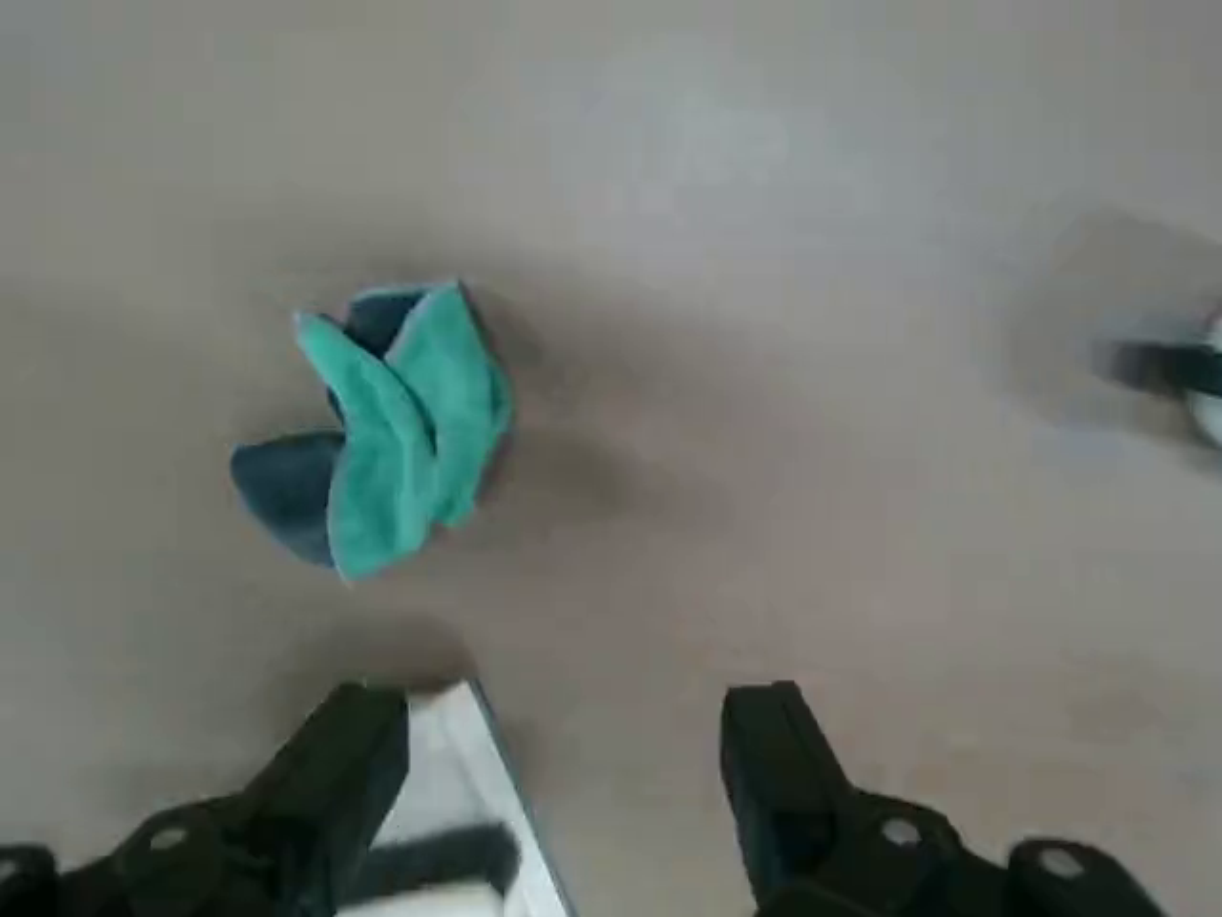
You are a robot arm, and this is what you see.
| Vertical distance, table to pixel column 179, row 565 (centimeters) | 0.0 |
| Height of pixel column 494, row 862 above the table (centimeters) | 2.1 |
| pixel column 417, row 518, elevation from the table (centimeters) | 3.2 |
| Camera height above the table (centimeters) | 34.6 |
